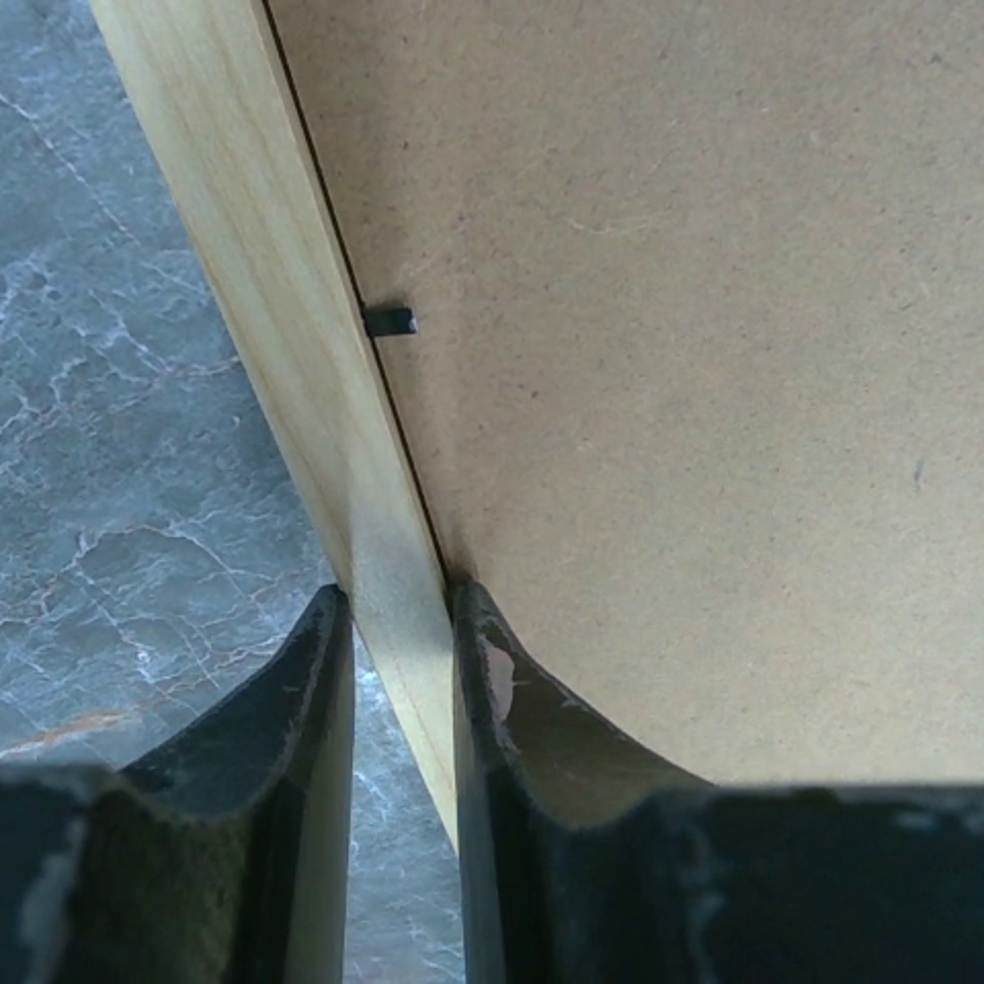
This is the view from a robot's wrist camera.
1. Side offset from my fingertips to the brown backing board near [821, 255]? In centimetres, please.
5.6 to the right
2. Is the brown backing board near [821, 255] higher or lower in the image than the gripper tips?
higher
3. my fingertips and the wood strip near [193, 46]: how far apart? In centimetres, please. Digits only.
8.9
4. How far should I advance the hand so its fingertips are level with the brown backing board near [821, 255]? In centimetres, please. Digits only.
1.8
